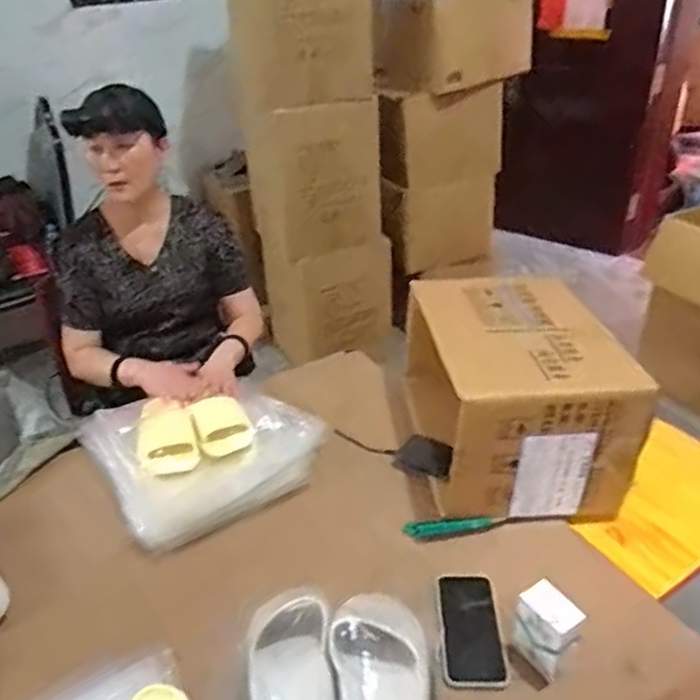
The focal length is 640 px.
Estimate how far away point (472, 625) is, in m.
0.851
